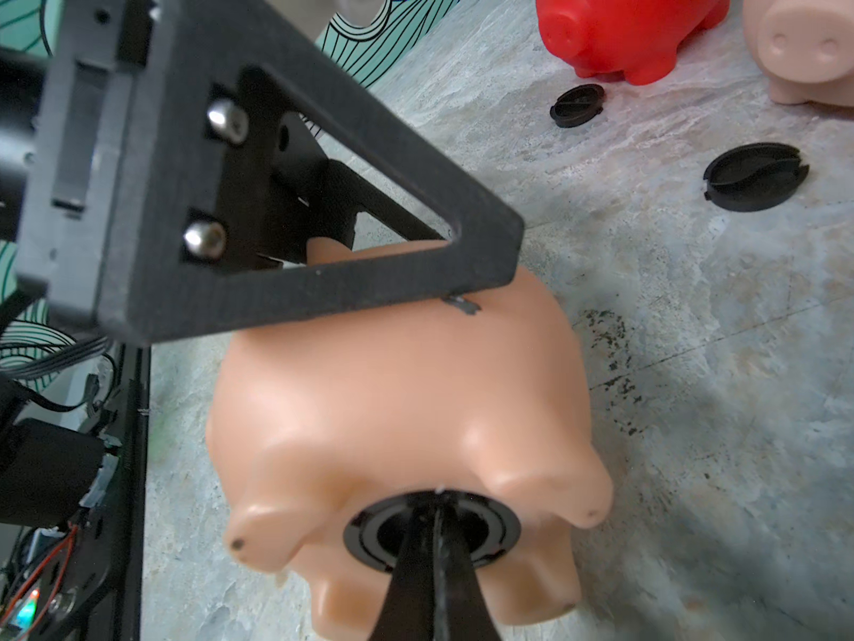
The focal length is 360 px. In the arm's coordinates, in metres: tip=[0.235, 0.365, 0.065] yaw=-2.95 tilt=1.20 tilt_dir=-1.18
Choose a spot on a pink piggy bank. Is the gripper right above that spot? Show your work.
Pink piggy bank: pixel (839, 52)
Where the gripper would land: (429, 522)
Error right in the picture ≈ 0.156 m
Error up in the picture ≈ 0.129 m
Picture right, in the arm's axes = (cos(yaw), sin(yaw)) = (cos(-2.95), sin(-2.95)) = (-0.982, -0.190)
Picture up, in the arm's axes = (-sin(yaw), cos(yaw)) = (0.190, -0.982)
Move = error right · picture right + error up · picture up = 0.156 · (-0.982, -0.190) + 0.129 · (0.190, -0.982) = (-0.129, -0.156) m
Target = tip + move = (0.235, 0.365) + (-0.129, -0.156) = (0.106, 0.209) m
Length of the move = √((-0.129)² + (-0.156)²) = 0.202 m
Lined up (within 0.02 m)? 0.202 ≥ 0.02, so no
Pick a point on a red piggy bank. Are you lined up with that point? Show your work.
Red piggy bank: pixel (608, 36)
Where the gripper would land: (429, 522)
Error right in the picture ≈ 0.108 m
Error up in the picture ≈ 0.227 m
Picture right, in the arm's axes = (cos(yaw), sin(yaw)) = (cos(-2.95), sin(-2.95)) = (-0.982, -0.190)
Picture up, in the arm's axes = (-sin(yaw), cos(yaw)) = (0.190, -0.982)
Move = error right · picture right + error up · picture up = 0.108 · (-0.982, -0.190) + 0.227 · (0.190, -0.982) = (-0.063, -0.243) m
Target = tip + move = (0.235, 0.365) + (-0.063, -0.243) = (0.172, 0.122) m
Length of the move = √((-0.063)² + (-0.243)²) = 0.251 m
Lined up (within 0.02 m)? 0.251 ≥ 0.02, so no
